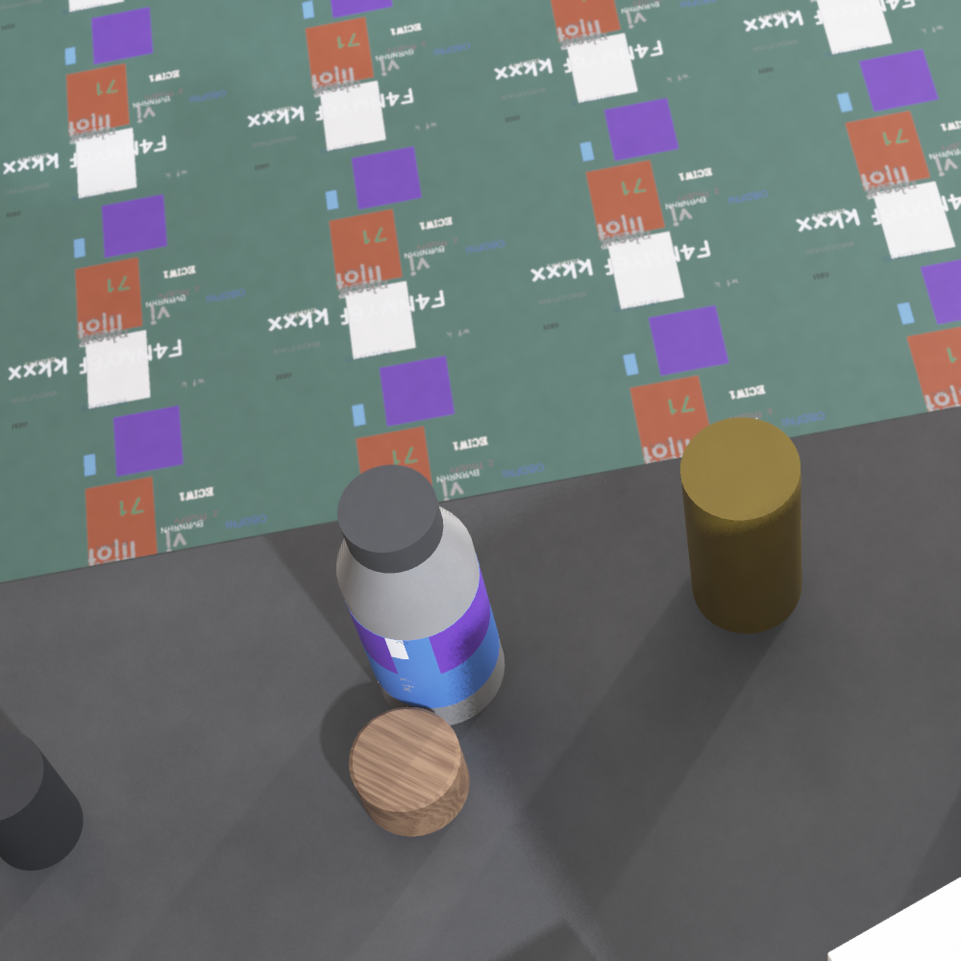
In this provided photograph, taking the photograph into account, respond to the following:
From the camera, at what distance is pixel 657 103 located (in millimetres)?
1888

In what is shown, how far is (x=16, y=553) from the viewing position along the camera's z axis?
5.716 ft

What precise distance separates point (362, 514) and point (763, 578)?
138 millimetres

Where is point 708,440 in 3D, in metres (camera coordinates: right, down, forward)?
(0.071, -0.012, 0.682)

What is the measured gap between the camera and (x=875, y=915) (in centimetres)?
67.9

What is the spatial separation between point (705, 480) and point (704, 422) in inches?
41.39

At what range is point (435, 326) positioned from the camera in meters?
1.800

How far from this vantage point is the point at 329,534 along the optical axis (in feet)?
2.539

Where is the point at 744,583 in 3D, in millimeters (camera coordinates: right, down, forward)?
(85, 33, 702)

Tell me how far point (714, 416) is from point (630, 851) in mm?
1044

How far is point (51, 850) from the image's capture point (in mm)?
716

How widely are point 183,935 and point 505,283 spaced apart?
1.156 metres

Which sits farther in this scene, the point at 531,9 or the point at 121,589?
the point at 531,9

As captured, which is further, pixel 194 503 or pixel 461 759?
pixel 194 503

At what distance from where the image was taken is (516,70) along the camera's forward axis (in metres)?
1.927

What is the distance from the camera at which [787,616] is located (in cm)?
73.3

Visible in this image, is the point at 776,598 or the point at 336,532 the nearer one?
the point at 776,598

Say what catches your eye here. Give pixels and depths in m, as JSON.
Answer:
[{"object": "cylinder", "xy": [409, 771], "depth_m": 0.698}]
